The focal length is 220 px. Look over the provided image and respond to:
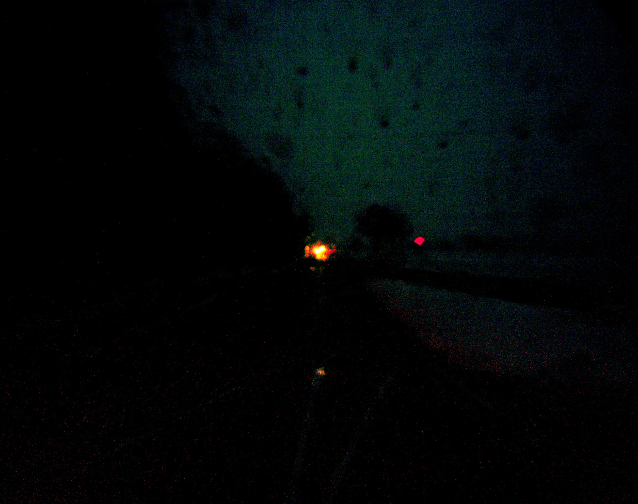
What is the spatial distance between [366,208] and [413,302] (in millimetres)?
35478

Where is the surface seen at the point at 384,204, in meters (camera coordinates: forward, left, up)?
(33.96, -9.72, 7.55)

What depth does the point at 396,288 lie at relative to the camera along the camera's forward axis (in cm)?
868

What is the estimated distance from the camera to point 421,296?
23.1 feet

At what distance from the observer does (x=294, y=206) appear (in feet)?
156

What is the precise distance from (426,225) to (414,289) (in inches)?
482

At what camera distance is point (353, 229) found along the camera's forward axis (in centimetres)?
4479

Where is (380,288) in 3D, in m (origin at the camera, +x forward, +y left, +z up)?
(9.02, -2.42, -1.35)

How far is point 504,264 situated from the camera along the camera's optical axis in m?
15.6

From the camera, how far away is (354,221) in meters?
46.4

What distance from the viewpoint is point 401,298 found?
6.97 meters

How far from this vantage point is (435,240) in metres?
18.4

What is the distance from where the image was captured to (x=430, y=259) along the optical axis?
73.8ft

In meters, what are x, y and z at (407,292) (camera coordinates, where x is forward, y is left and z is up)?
(7.83, -3.05, -1.32)
